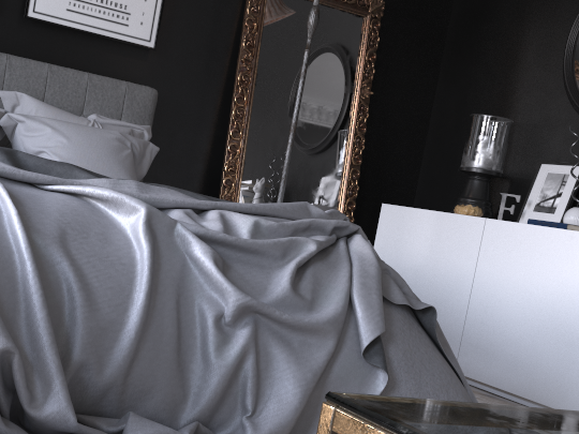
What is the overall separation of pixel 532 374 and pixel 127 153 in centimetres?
230

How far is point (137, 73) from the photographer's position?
5.59 metres

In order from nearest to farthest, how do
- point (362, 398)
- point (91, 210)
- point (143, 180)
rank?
point (362, 398) → point (91, 210) → point (143, 180)

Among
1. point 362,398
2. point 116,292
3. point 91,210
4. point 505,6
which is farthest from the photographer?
point 505,6

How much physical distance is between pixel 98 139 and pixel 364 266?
209 centimetres

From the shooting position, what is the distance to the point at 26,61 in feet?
16.8

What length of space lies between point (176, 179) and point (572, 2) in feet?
8.32

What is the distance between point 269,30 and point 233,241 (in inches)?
127

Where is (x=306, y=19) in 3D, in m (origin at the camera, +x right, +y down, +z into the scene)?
(0.10, -1.23, 6.07)

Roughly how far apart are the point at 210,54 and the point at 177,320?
10.9 ft

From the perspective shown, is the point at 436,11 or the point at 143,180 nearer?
the point at 143,180

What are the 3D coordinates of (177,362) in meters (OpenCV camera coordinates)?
(-0.33, 0.42, 2.73)

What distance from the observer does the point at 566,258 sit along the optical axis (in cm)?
461

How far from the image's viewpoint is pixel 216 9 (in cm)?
581

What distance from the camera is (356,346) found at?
3029mm

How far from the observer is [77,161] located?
183 inches

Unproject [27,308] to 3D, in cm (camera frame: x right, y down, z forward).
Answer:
(-69, 24, 246)

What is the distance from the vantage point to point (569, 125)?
16.7 feet

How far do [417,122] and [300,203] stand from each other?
325 cm

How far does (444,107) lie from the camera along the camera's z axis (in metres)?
6.60

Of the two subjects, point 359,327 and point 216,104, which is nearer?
point 359,327

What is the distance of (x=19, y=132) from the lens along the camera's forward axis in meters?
4.75
